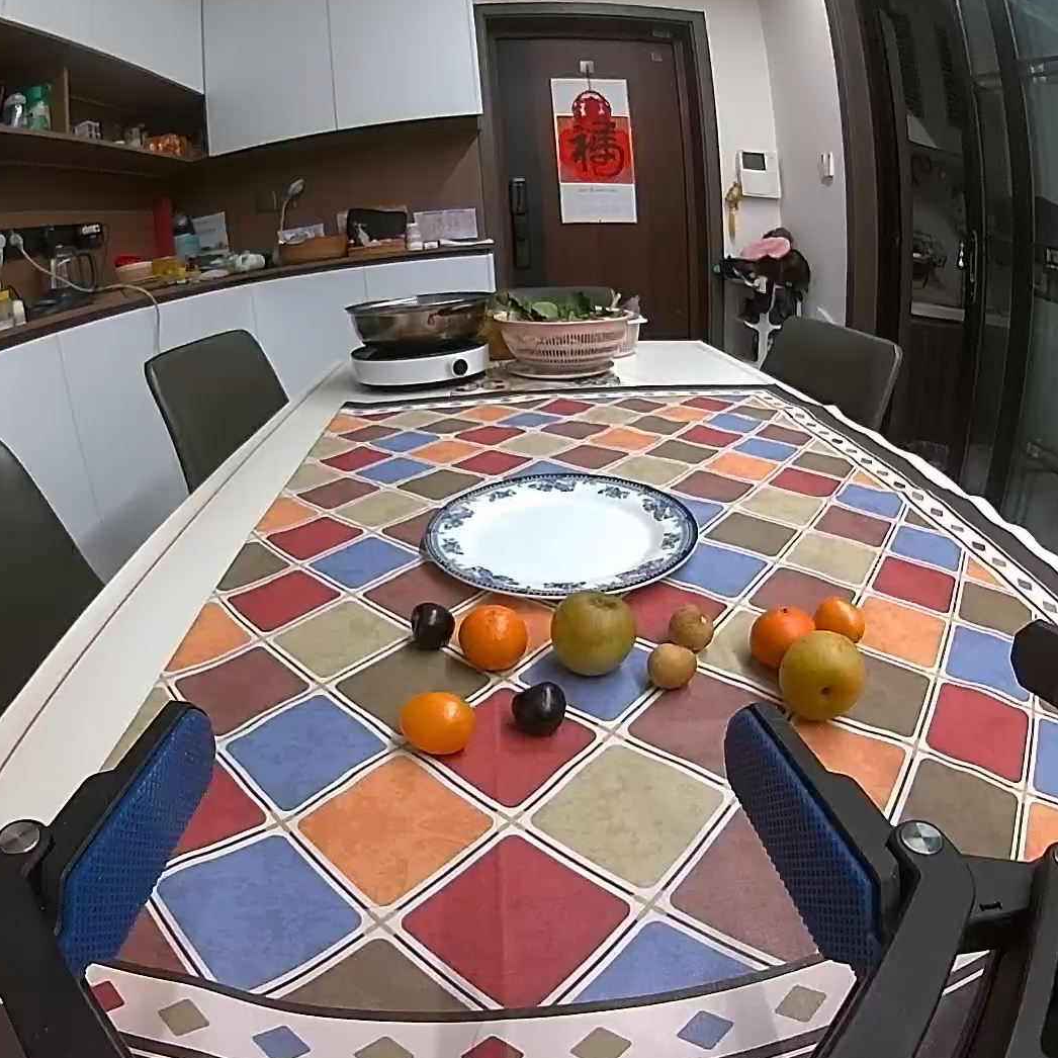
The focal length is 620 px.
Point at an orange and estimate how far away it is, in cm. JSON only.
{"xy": [434, 721], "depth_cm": 29.3}
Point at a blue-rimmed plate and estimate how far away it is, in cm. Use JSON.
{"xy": [540, 534], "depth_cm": 51.0}
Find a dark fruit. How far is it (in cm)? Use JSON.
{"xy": [540, 708], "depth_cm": 30.4}
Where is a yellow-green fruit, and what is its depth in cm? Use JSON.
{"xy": [821, 672], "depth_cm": 27.4}
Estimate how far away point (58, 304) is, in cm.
135.0
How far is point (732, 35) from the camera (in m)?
1.834
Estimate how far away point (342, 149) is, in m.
2.079
